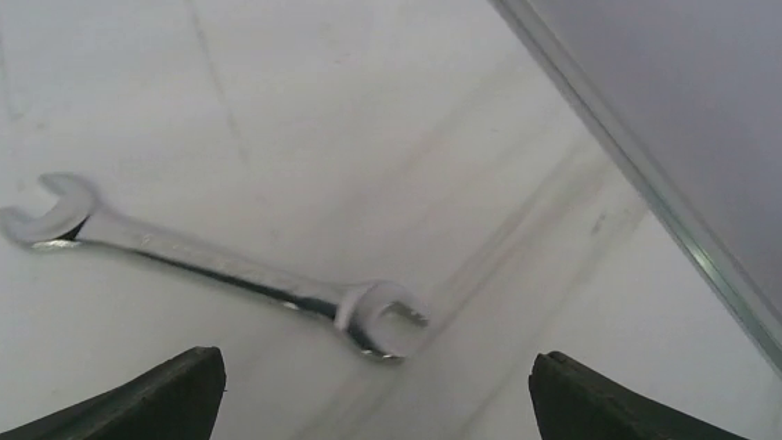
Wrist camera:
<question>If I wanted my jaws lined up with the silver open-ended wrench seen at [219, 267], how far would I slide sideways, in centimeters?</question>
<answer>6.3 centimeters to the left, more or less.</answer>
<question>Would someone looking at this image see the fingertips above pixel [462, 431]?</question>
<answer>Yes.</answer>
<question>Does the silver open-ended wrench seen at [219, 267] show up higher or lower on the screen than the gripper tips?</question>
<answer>The silver open-ended wrench seen at [219, 267] is higher in the photo.</answer>
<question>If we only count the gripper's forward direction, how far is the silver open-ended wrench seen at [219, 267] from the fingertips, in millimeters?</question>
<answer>69 millimeters ahead.</answer>
